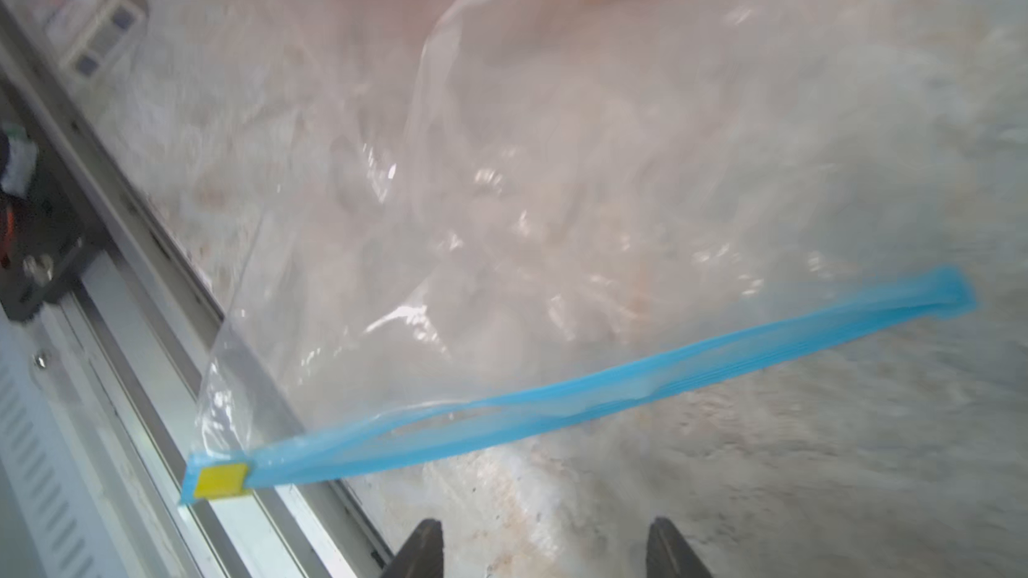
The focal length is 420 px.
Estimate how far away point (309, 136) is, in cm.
22.8
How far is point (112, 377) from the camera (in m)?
0.226
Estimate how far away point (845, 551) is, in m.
0.134
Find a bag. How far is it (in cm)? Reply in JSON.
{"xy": [641, 211], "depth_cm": 17.2}
